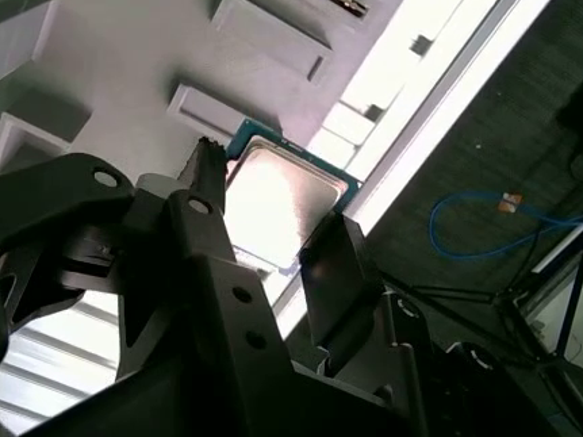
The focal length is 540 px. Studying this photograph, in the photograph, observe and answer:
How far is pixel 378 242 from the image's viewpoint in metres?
1.359

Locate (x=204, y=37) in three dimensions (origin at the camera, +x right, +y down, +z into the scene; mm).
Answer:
(-42, -87, 259)

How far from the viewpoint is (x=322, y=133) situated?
297 millimetres

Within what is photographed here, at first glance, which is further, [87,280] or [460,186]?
[460,186]

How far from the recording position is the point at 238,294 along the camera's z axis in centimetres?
9.1

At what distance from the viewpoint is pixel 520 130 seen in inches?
48.75

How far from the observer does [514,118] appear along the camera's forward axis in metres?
1.222

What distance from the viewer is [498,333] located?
4.468 ft

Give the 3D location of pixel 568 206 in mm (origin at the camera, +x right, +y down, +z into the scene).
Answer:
(658, -27, 1349)

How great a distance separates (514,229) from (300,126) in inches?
47.71

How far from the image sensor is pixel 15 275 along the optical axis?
0.090 metres

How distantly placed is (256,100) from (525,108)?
1.084m

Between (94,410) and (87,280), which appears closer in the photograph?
(94,410)

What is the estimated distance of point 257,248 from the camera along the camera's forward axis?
15.9cm

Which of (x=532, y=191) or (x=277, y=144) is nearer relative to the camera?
(x=277, y=144)

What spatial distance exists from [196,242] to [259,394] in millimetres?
37

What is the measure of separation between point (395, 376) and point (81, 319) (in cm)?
29.7
